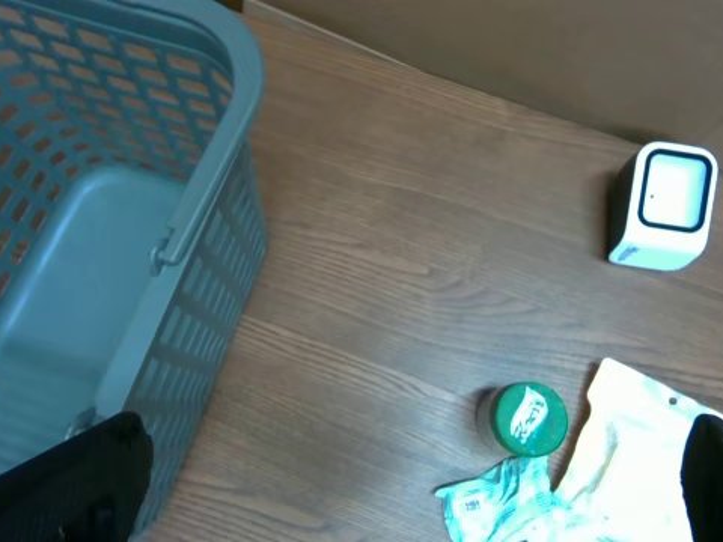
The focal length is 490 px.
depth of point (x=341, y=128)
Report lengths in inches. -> ~24.3 inches
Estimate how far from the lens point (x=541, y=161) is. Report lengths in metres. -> ~0.596 metres
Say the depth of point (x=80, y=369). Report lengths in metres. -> ~0.514 metres
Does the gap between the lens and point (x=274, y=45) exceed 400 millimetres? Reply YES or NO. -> YES
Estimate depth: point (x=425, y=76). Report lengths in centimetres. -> ~63.8 centimetres
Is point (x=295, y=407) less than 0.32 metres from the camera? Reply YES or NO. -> NO
